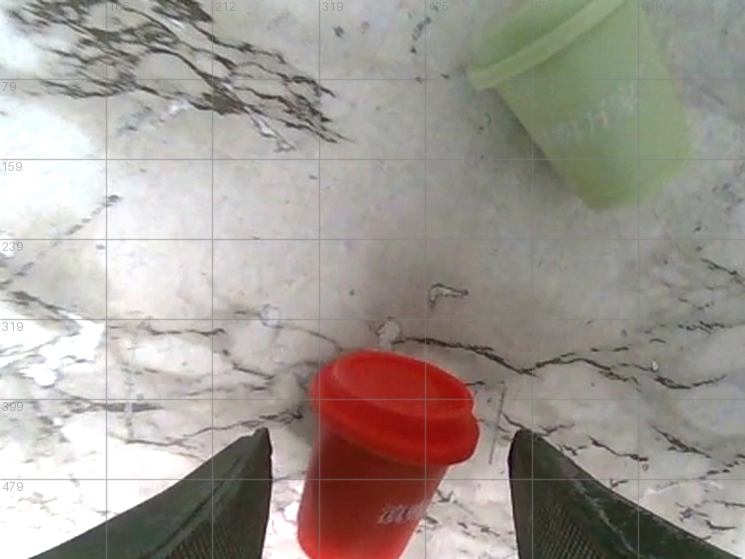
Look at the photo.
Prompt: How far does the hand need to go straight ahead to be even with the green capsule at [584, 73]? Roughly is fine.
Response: 4 cm.

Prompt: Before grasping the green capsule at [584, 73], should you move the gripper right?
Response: Yes.

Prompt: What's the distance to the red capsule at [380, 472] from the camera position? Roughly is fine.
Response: 14 cm.

